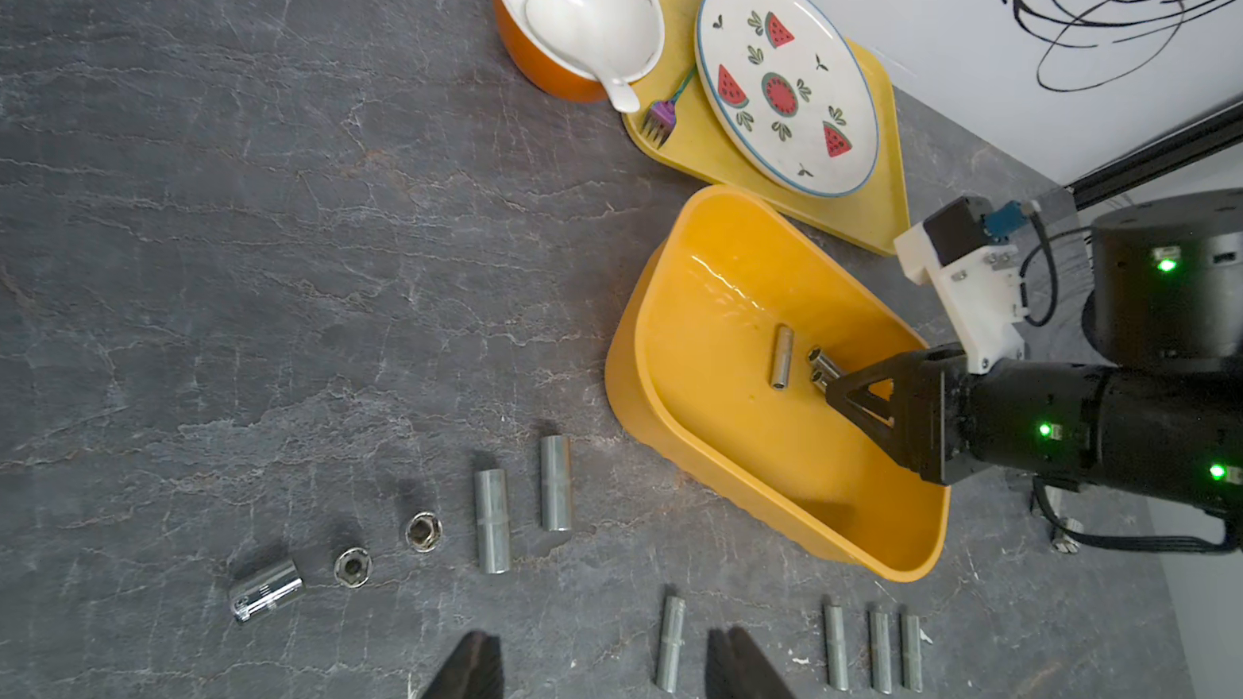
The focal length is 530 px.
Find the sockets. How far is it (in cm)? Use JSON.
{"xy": [781, 356], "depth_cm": 39.0}
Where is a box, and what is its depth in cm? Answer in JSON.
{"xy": [712, 296], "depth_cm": 38.3}
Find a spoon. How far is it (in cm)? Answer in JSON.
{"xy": [561, 28], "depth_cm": 37.2}
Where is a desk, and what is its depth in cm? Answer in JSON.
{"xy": [175, 237], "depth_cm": 25.1}
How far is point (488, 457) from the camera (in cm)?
28.9
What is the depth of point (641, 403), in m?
0.278
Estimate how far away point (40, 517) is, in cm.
20.7
